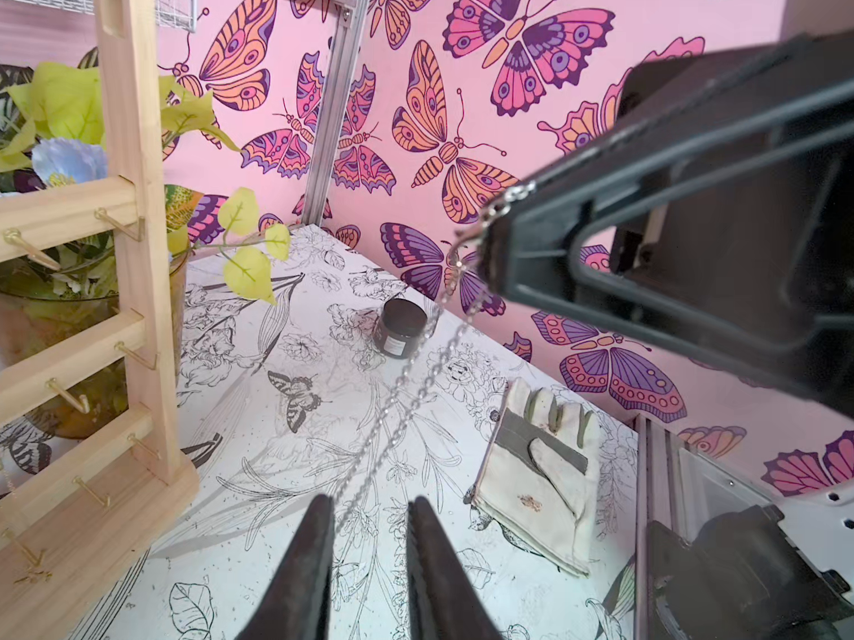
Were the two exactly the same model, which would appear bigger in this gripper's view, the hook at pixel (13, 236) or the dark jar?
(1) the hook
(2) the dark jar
(1) the hook
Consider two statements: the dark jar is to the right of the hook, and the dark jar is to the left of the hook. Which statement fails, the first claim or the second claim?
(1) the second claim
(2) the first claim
(1) the second claim
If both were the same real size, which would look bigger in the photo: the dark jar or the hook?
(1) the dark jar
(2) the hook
(2) the hook
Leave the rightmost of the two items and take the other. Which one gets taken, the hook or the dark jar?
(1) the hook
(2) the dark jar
(1) the hook
